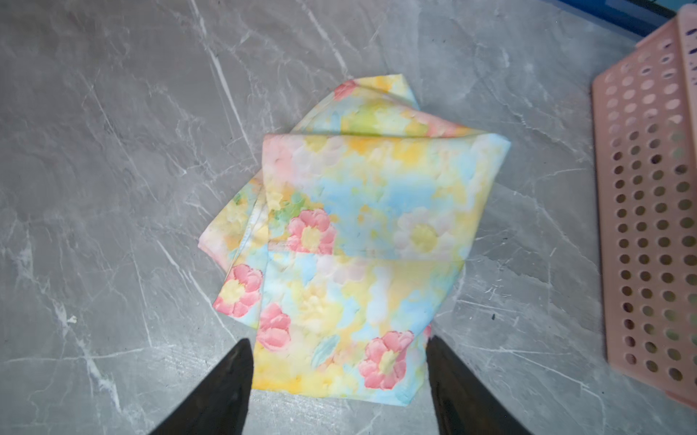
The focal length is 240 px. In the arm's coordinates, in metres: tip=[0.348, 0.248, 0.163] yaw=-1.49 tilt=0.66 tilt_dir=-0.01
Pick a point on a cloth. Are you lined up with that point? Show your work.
Cloth: pixel (342, 239)
Going straight down, the gripper lands at: (332, 303)
Gap right in the image ~ 0.008 m
Gap up in the image ~ 0.051 m
Image right, in the arm's axes = (cos(yaw), sin(yaw)) = (cos(-1.49), sin(-1.49)) = (0.081, -0.997)
Image up, in the arm's axes = (-sin(yaw), cos(yaw)) = (0.997, 0.081)
Move = gap right * image right + gap up * image up = 0.008 * (0.081, -0.997) + 0.051 * (0.997, 0.081) = (0.051, -0.004) m
Target = tip + move = (0.348, 0.248) + (0.051, -0.004) = (0.399, 0.244) m
Length of the move = sqrt(0.051**2 + (-0.004)**2) = 0.051 m
Lined up (within 0.02 m)? 0.051 >= 0.02, so no
